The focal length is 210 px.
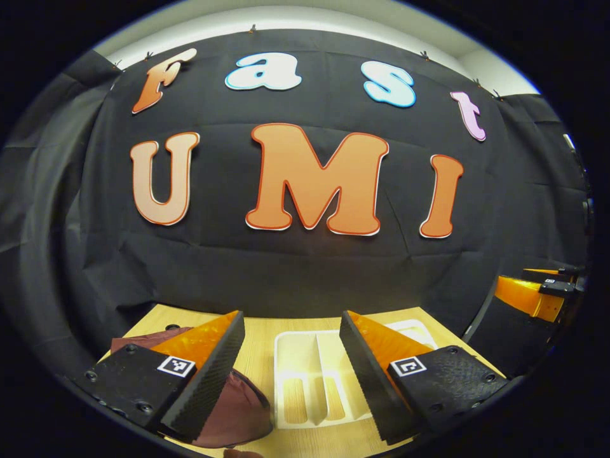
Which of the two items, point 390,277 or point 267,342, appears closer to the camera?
point 267,342

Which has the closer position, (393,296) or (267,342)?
(267,342)

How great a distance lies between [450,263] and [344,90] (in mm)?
730

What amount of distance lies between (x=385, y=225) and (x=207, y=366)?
1.864 feet

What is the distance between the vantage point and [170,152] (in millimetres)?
422

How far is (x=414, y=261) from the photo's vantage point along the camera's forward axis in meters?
0.59

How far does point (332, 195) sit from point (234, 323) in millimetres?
448

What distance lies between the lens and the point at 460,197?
0.50 meters

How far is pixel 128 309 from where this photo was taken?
46.1 centimetres

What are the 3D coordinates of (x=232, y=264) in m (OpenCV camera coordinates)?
(-0.205, 0.116, 0.540)

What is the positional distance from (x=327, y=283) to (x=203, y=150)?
0.56 meters

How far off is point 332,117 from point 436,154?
325mm

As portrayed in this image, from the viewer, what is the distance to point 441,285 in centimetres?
64.6

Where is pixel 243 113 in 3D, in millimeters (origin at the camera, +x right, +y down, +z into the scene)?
(-152, -344, 434)

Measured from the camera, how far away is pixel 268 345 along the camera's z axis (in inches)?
16.54

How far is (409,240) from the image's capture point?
1.848ft

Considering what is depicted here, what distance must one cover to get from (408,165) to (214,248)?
0.60 m

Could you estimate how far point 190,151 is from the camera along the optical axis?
43.3 cm

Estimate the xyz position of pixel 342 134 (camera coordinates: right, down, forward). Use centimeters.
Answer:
(10.0, -27.6, 46.9)

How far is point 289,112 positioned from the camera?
17.42 inches
